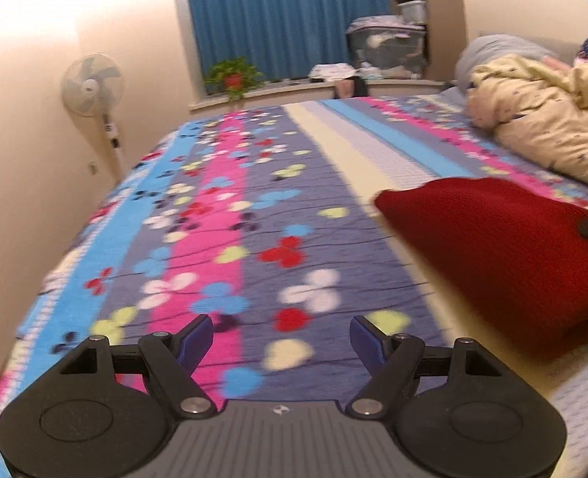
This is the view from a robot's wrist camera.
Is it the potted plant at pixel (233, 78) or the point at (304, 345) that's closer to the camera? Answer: The point at (304, 345) is closer to the camera.
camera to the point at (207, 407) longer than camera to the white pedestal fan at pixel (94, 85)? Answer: No
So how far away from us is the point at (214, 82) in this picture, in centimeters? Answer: I'd estimate 191.7 cm.
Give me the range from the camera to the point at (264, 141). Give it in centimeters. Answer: 88.9 cm.
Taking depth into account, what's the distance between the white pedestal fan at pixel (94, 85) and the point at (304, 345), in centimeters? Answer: Close to 194.0 cm.
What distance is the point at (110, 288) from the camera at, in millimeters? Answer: Its depth is about 369 mm.
